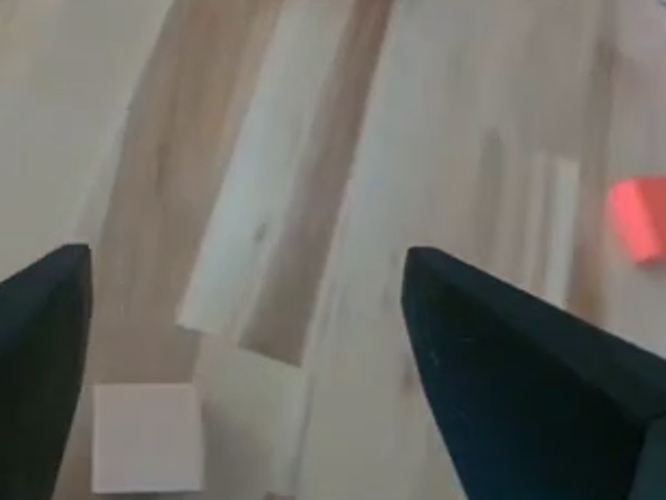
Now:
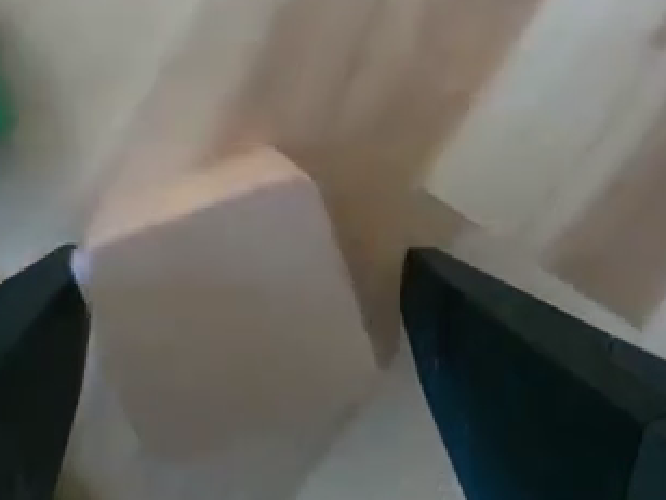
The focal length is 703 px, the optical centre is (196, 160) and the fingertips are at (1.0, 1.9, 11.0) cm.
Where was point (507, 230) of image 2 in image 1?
[220, 332]
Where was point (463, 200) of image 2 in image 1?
[196, 323]
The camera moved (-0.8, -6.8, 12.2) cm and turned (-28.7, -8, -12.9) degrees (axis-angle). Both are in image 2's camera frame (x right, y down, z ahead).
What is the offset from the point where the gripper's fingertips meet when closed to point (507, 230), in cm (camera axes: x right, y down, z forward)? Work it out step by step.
In image 1: (220, 332)
Lens distortion: small
Corrected for the turn = (220, 332) rotated by (28.7, 8, 12.9) degrees = (322, -13)
Disparity in y = -13 − 230 = -243 px
Pixels from centre = -13 − 160 = -173 px
Depth = (focal length × move down − pixels from centre × move ahead) / disparity = (703 × (-6.8) − (-173) × 12.2) / (-243) = (-4780.4 − (-2110.6)) / (-243) = -2669.8 / (-243) = 11.0 cm
Right of the camera = (x − centre x) × depth / focal length = (507 − 196) × 11.0 / 703 = 4.9 cm
Down from the camera = (y − centre y) × depth / focal length = (230 − 160) × 11.0 / 703 = 1.1 cm
From the fingertips = (right, down, depth) − fingertips = (4.9, 1.1, 11.0) − (1.0, 1.9, 11.0) = (3.9, -0.8, 0.0) cm
Between the fingers? maybe
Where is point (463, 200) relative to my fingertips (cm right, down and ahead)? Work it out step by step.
In image 1: (196, 323)
Lens distortion: small
Corrected for the turn = (196, 323) rotated by (28.7, 8, 12.9) degrees = (300, -27)
Disparity in y = -27 − 200 = -227 px
Pixels from centre = -27 − 160 = -187 px
Depth = (focal length × move down − pixels from centre × move ahead) / disparity = (703 × (-6.8) − (-187) × 12.2) / (-227) = (-4780.4 − (-2281.4)) / (-227) = -2499 / (-227) = 11.0 cm
Right of the camera = (x − centre x) × depth / focal length = (463 − 196) × 11.0 / 703 = 4.2 cm
Down from the camera = (y − centre y) × depth / focal length = (200 − 160) × 11.0 / 703 = 0.6 cm
From the fingertips = (right, down, depth) − fingertips = (4.2, 0.6, 11.0) − (1.0, 1.9, 11.0) = (3.2, -1.3, 0.0) cm
Between the fingers? maybe
